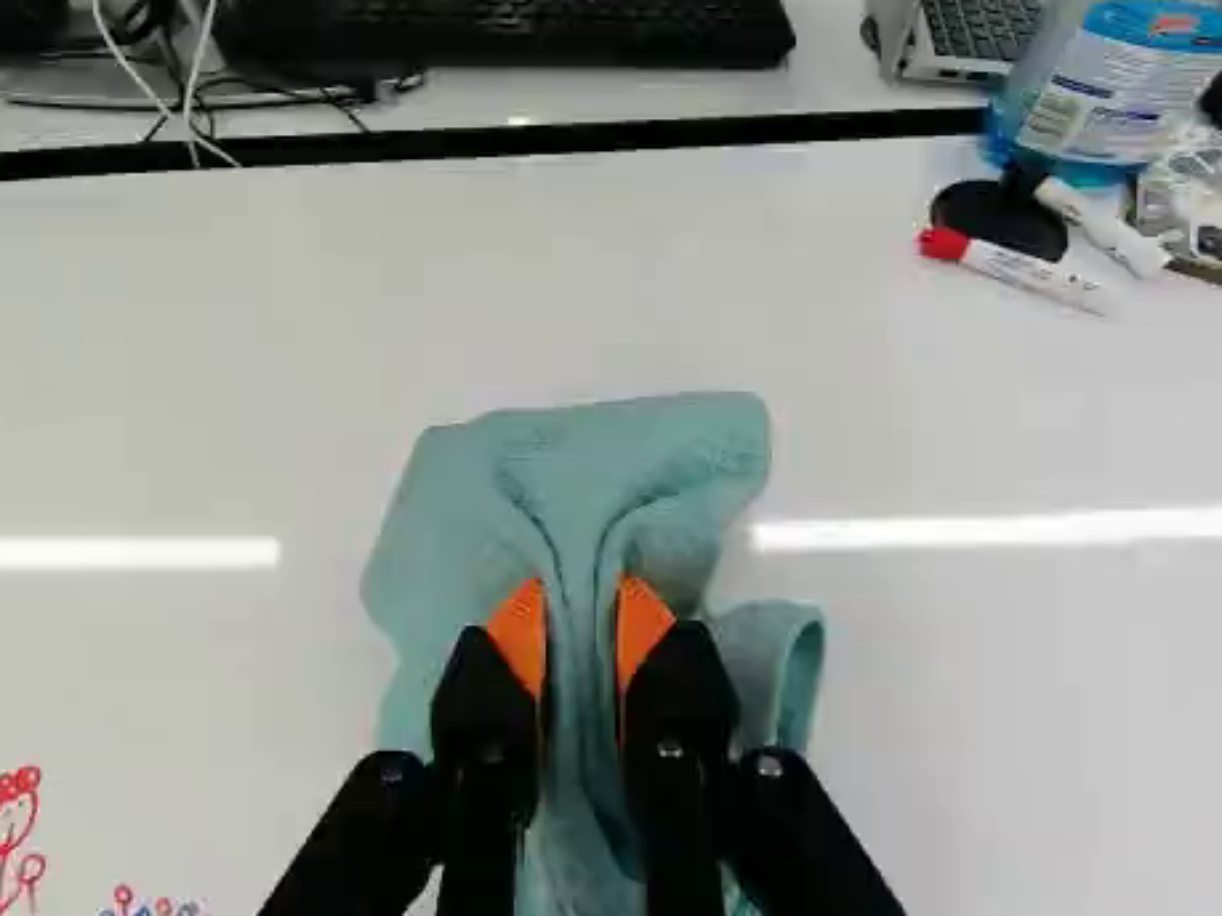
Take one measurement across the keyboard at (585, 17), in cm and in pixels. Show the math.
Physical size ≈ 42.0 cm
Edge pixels: (243, 14), (786, 19)
Size in pixels = √((786 - 243)² + (19 - 14)²) = 543 px
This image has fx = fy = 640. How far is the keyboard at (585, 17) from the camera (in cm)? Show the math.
Depth = focal length × physical size / size in pixels = 640 × 42.0 / 543 = 49.5 cm
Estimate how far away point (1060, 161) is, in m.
0.425
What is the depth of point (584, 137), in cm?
47.7
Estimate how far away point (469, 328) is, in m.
0.392
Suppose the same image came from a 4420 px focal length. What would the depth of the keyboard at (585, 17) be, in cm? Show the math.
Depth = focal length × physical size / size in pixels = 4420 × 42.0 / 543 = 341.9 cm
